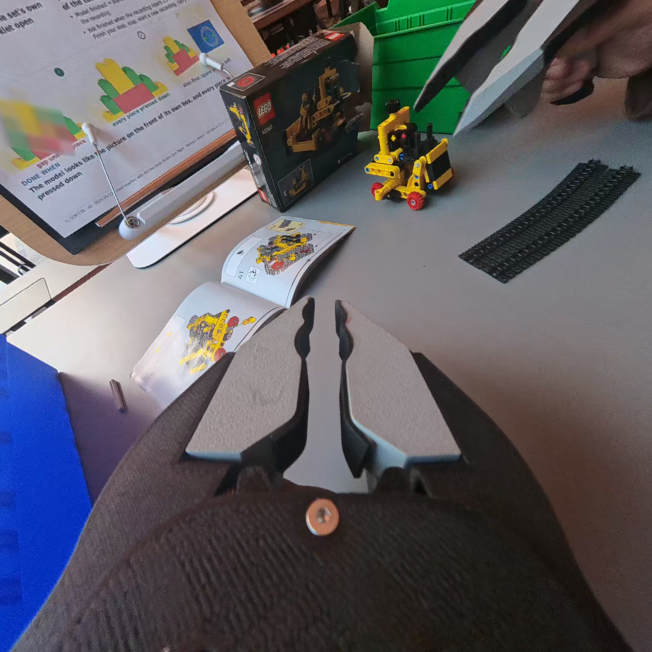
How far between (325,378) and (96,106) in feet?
1.089

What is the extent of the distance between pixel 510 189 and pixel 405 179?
0.097m

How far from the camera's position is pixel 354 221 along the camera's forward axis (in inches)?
11.49

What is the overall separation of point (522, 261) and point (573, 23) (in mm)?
150

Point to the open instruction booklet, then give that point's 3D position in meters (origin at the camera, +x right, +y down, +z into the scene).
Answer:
(268, 268), at (-0.055, -0.055, 0.260)

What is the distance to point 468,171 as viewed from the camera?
287 mm

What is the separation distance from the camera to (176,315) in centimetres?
26.0

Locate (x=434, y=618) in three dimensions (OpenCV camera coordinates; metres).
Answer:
(0.016, 0.042, 0.039)

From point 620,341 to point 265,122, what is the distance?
0.323 m

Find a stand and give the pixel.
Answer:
[180,215]

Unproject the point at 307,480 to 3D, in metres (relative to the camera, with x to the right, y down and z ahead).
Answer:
(-0.011, 0.089, 0.158)

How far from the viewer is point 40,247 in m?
0.247

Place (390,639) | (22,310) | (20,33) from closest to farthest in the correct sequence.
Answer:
(390,639), (20,33), (22,310)

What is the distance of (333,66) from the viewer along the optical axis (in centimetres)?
28.1

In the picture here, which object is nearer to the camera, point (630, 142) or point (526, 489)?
point (526, 489)

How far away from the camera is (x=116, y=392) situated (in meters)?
0.235

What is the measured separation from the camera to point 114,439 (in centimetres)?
21.2

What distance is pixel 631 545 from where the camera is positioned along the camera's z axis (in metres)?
0.110

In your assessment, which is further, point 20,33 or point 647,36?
point 20,33
